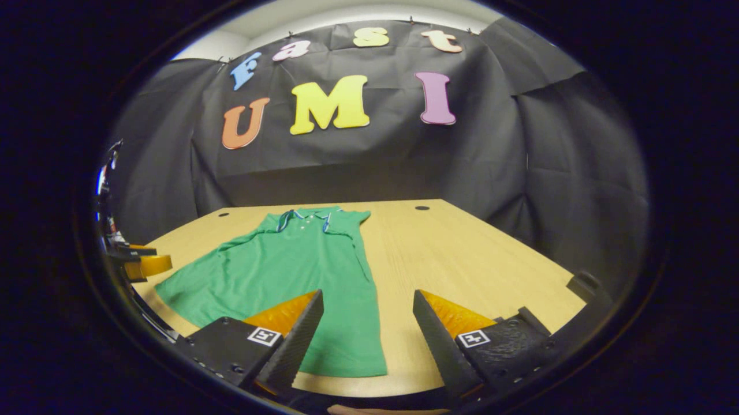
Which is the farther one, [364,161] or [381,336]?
[364,161]

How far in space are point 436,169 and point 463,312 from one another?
0.709 metres

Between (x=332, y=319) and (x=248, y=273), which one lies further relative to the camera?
(x=248, y=273)

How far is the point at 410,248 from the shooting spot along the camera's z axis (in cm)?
32.4

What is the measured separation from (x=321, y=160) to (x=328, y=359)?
2.335ft

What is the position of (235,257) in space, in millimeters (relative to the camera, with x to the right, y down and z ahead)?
(-241, 68, 282)

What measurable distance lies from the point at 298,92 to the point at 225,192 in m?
0.611

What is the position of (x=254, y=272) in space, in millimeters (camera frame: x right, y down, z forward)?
(-174, 83, 248)

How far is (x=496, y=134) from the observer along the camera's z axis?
1.976 ft

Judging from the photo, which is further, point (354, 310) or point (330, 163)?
point (330, 163)

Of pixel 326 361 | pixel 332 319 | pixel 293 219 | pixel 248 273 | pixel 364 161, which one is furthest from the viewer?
pixel 364 161

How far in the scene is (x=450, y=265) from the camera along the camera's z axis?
0.854 feet

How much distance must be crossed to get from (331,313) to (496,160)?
0.876 m

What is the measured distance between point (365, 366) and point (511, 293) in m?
0.201

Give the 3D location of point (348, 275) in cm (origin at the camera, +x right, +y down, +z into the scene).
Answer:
(-2.5, 7.9, 25.3)

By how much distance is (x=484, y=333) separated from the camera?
65 mm

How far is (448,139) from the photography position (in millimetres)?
649

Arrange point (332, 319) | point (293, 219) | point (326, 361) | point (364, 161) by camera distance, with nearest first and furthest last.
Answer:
1. point (326, 361)
2. point (332, 319)
3. point (293, 219)
4. point (364, 161)

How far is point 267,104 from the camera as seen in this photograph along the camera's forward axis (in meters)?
0.592

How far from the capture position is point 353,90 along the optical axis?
0.590m

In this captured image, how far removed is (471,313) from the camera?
0.315 ft

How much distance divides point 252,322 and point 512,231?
3.171 ft

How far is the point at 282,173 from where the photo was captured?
2.279 ft
